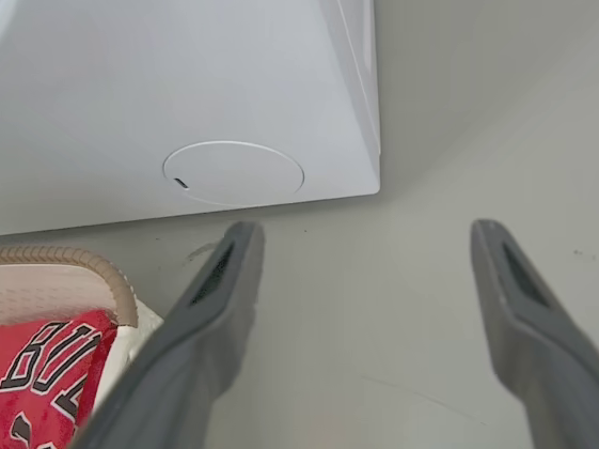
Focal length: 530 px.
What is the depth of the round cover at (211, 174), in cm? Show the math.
Physical size ≈ 11.4 cm
Edges: (162, 174), (302, 174)
Size in pixels = 302 − 162 = 140 px
Depth = focal length × physical size ÷ size in pixels = 530 × 11.4 ÷ 140 = 43.2 cm
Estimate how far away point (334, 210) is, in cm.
50.7
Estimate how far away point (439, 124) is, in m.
0.528
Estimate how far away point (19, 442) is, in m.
0.386
